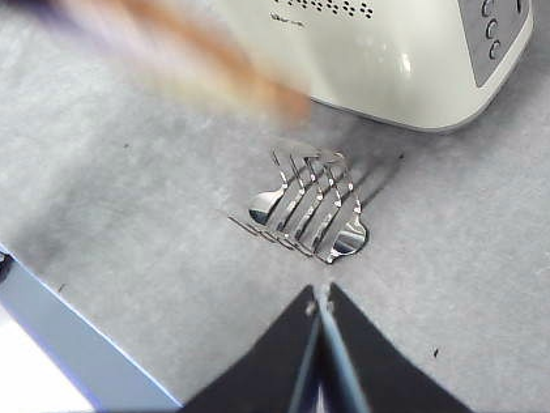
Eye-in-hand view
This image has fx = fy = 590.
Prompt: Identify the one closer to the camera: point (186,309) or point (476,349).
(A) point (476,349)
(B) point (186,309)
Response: A

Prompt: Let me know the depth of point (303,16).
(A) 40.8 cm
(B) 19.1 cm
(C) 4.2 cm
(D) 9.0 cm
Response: A

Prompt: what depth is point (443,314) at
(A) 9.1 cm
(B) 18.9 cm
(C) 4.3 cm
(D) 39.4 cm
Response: D

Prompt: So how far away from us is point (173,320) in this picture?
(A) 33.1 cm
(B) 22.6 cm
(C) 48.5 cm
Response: C

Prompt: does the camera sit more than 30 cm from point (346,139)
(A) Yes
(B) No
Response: A

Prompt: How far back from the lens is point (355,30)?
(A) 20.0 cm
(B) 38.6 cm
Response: B

